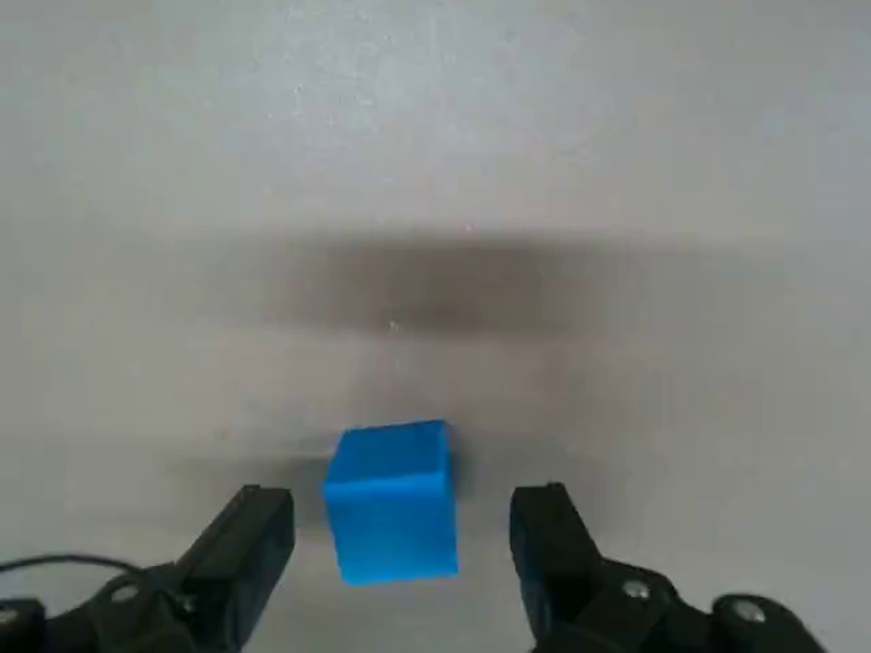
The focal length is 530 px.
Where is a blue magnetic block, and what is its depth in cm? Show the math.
Location: (392, 499)
Opposite edges: (382, 426), (397, 579)
Size in pixels = sqrt((397 - 382)**2 + (579 - 426)**2) = 154 px
True size ~ 4.7 cm
Depth = focal length * true size / size in pixels = 530 * 4.7 / 154 = 16.2 cm
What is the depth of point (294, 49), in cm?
14.8
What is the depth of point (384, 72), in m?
0.15
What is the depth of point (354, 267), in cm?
16.5
